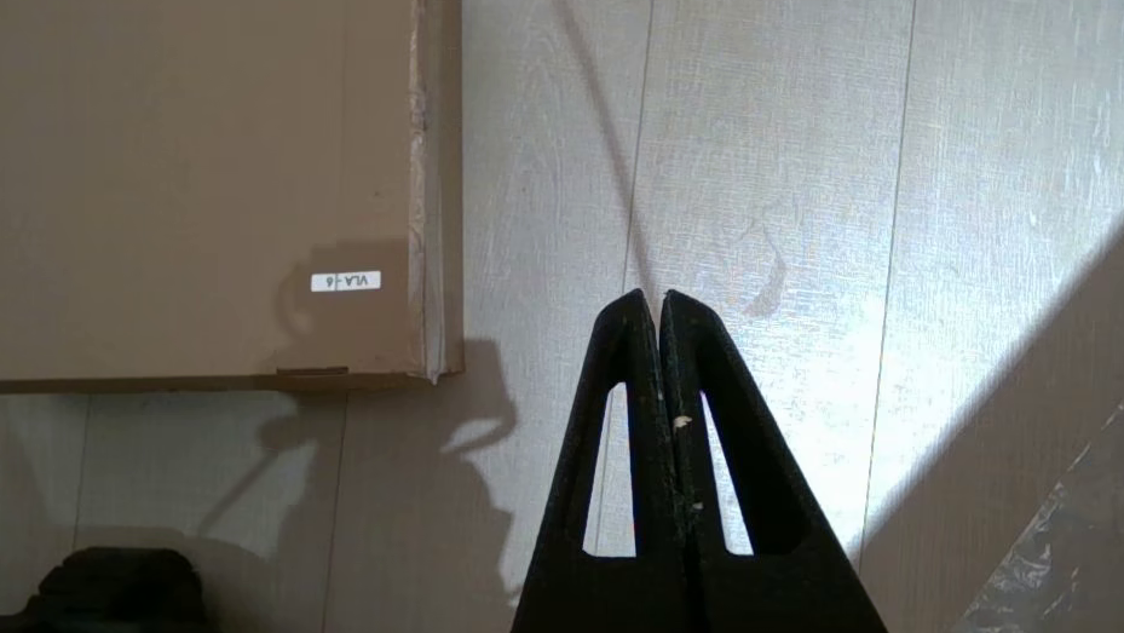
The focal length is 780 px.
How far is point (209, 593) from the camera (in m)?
0.61
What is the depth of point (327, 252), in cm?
46.4
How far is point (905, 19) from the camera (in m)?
0.61
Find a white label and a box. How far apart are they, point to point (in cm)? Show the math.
White label: pixel (359, 281), depth: about 46.3 cm
Box: pixel (160, 202), depth: about 46.7 cm
Difference in the image plane: about 13.2 cm
Depth difference = 46.7 - 46.3 = 0.4 cm
Total distance = sqrt(difference in the image plane^2 + depth difference^2) = sqrt(13.2^2 + 0.4^2) = 13.2 cm
